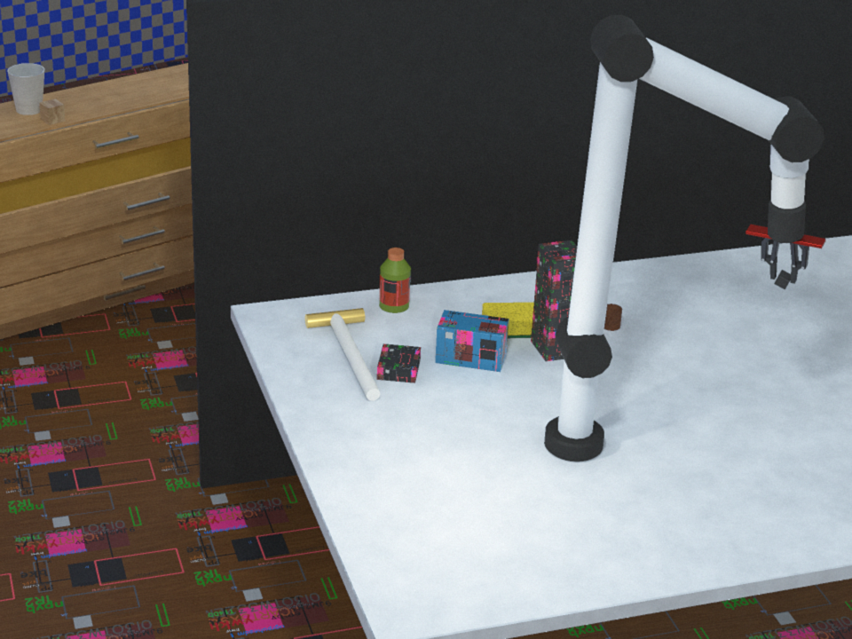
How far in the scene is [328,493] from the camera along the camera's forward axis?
2.81 m

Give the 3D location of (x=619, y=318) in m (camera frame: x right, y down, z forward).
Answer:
(0.366, -0.003, 3.300)

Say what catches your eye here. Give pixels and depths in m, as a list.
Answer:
- box (471, 341): 3.141 m

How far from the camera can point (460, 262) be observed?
12.538 ft

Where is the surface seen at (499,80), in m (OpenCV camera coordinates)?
(0.153, -0.498, 3.631)

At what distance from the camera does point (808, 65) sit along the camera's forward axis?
384.4 centimetres

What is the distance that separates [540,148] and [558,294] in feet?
2.25

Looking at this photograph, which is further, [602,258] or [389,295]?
[389,295]

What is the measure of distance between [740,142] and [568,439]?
123.5 centimetres

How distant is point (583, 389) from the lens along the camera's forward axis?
287.0cm

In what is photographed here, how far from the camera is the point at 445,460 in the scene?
9.542 feet

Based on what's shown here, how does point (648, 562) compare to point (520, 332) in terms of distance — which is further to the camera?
point (520, 332)

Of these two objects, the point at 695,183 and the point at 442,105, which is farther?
the point at 695,183

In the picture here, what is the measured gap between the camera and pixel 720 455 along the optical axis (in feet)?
9.69

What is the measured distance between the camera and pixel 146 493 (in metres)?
3.89

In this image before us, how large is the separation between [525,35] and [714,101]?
1027 millimetres

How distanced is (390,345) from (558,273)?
13.15 inches

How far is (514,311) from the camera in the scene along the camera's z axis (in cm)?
327.8
